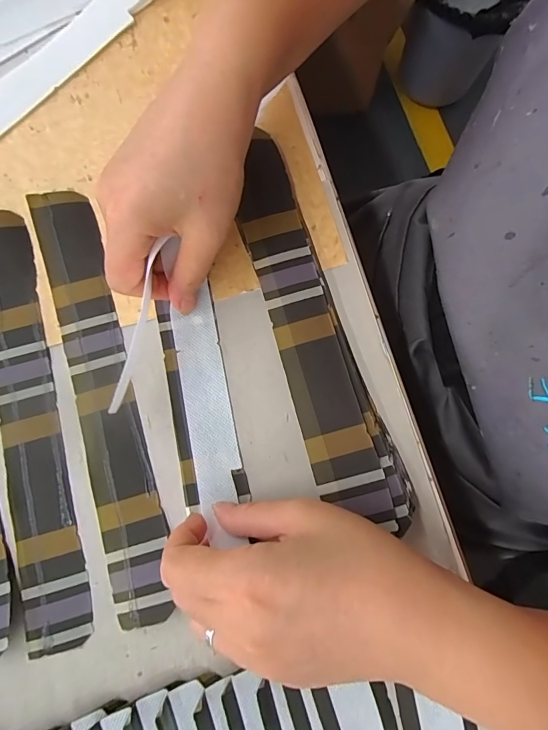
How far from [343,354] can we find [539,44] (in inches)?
6.40

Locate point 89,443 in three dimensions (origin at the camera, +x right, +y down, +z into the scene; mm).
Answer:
(-109, 46, 239)

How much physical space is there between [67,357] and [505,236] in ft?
0.809

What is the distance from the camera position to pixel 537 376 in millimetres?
178

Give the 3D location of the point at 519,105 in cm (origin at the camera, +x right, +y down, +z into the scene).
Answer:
(10.4, -11.1, 17.4)

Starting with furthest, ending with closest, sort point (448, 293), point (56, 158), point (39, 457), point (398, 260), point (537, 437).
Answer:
point (398, 260) > point (56, 158) > point (39, 457) > point (448, 293) > point (537, 437)

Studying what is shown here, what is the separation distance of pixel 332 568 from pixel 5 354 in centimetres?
22.2

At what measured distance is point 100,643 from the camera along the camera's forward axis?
21.9 cm

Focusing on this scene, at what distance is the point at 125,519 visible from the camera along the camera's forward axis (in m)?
0.230

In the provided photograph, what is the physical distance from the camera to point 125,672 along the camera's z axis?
0.707 ft

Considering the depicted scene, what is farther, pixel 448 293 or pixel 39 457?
pixel 39 457

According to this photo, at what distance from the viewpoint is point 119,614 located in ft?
0.722

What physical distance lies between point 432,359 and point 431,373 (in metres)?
0.011

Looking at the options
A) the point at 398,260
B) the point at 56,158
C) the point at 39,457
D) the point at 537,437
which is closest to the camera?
the point at 537,437

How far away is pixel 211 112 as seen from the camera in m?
0.183

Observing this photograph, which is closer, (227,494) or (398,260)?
(227,494)

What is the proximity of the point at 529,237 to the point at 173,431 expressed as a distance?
207mm

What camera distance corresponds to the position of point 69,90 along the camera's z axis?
28.2cm

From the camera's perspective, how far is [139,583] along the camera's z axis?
0.722ft

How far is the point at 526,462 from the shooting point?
199mm

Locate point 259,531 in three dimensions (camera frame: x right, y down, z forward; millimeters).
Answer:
(-7, 81, 199)

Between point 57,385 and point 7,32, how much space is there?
0.821 feet

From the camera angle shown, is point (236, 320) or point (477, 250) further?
point (236, 320)
